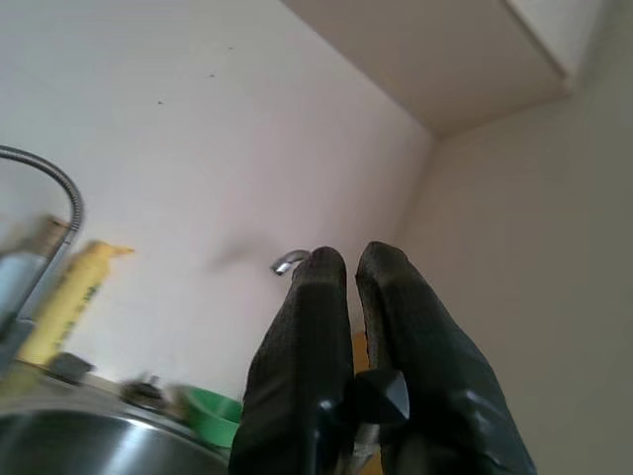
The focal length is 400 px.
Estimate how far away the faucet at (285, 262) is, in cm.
62.7
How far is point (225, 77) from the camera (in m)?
0.75
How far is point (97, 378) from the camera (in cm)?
61.1
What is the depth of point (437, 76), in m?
0.78
